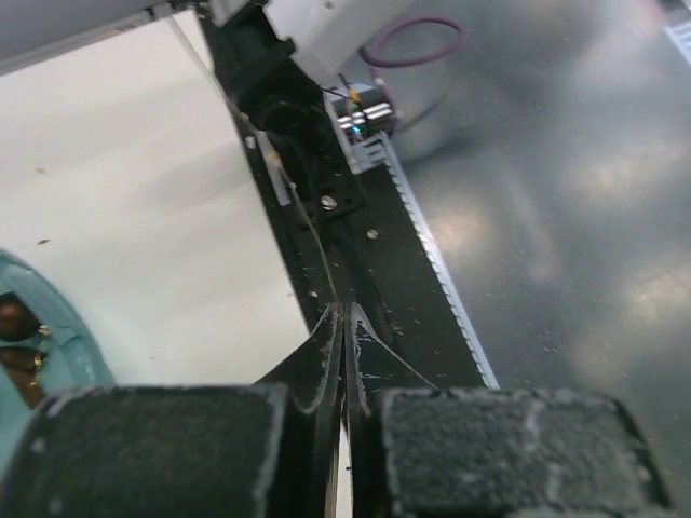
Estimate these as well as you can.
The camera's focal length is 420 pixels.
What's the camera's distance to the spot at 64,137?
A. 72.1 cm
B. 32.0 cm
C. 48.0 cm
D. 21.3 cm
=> C
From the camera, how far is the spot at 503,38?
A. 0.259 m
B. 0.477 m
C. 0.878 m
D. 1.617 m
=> B
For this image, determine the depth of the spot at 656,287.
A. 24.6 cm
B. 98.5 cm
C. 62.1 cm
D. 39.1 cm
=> D
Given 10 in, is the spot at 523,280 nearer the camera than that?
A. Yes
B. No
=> B
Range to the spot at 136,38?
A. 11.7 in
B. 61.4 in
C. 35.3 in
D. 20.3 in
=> D
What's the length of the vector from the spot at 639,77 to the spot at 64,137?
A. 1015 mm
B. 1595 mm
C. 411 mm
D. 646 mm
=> D
